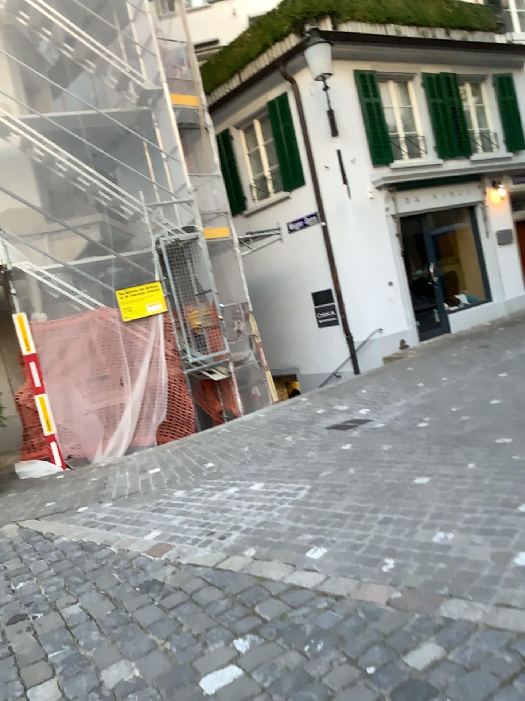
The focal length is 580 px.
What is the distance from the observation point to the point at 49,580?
12.0 feet

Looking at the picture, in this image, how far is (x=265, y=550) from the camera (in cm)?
337

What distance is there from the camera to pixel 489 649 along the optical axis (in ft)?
6.87

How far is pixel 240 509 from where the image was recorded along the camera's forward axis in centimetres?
415

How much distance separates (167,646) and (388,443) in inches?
111

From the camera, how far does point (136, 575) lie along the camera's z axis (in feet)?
11.3

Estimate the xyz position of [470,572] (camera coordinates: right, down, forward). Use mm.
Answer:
(945, 1036, 2625)

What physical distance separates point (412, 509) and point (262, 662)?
4.83 ft

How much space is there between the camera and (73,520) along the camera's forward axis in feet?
15.8

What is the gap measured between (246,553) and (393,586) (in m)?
1.01

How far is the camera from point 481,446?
4.33m

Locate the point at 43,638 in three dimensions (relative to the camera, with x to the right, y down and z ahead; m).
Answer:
(-1.08, 1.46, 2.88)

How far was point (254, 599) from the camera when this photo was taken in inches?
112

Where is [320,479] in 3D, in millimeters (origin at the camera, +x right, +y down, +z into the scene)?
(446, 1033, 4406)

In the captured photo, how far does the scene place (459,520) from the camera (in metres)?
3.16
